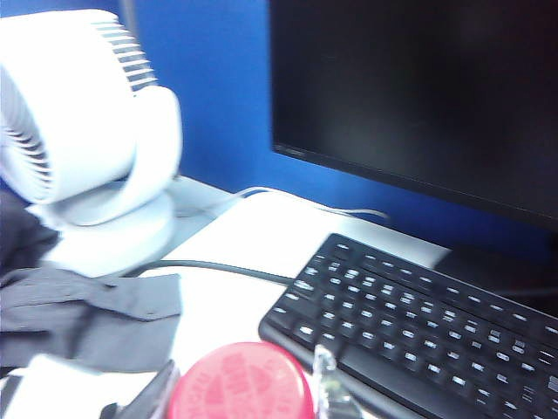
If the gripper were to line up with the white fan, would it shift left or right?
Should be left.
If the gripper were to line up with the grey cloth located at [111, 323], would it shift left or right?
Should be left.
If the gripper were to line up with the dark cloth located at [26, 239], would it shift left or right?
Should be left.
If the gripper were to line up with the dark monitor located at [429, 96], would it shift left or right?
Should be right.
Is the dark monitor located at [429, 96] still farther away than 100 mm along the line the tool tip is pointing?
yes
Is the gripper going to be short of the white fan even after moving 700 mm in the direction it points?
no
